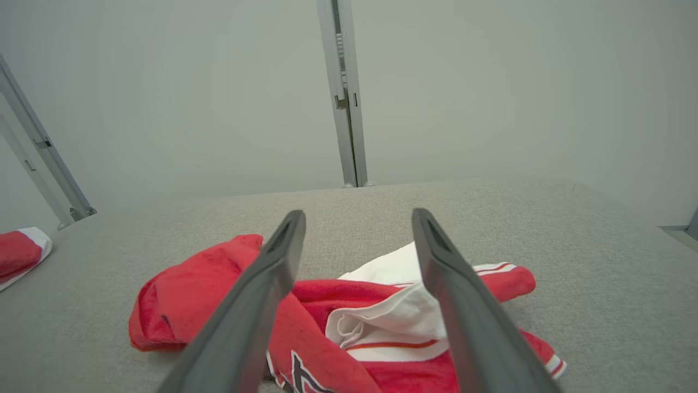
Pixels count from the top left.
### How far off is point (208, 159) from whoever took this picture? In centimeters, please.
84

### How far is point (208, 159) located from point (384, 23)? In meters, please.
0.64

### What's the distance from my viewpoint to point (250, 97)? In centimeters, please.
74

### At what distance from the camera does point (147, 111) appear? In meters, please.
0.78

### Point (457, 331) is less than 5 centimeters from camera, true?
nope

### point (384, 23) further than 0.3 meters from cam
yep

